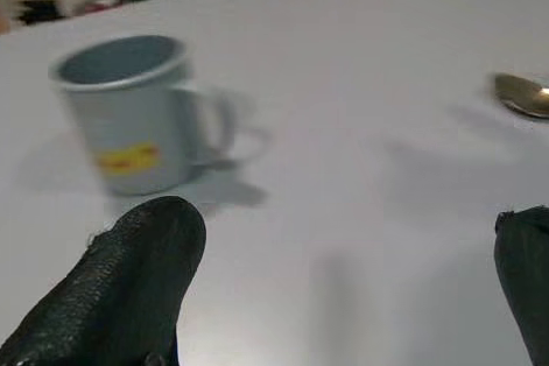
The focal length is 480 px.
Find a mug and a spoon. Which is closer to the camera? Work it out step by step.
Mug: at (139, 108), depth ≈ 26.5 cm
Spoon: at (527, 97), depth ≈ 34.6 cm
Depths: 26.5 < 34.6
Answer: mug
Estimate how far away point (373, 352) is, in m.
0.206
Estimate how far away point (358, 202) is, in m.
0.285
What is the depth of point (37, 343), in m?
0.060
